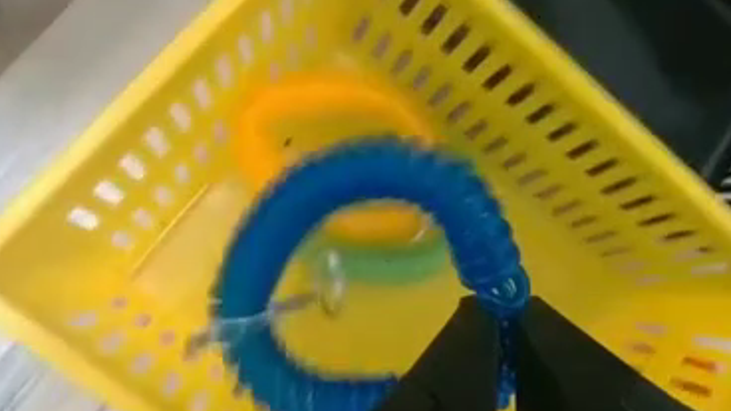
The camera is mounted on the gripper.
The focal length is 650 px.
* **range to the yellow basket at (664, 247) (inches):** 7
* **point (122, 271) range from camera (inches):** 7
* **point (382, 54) depth from viewpoint (inches):** 7
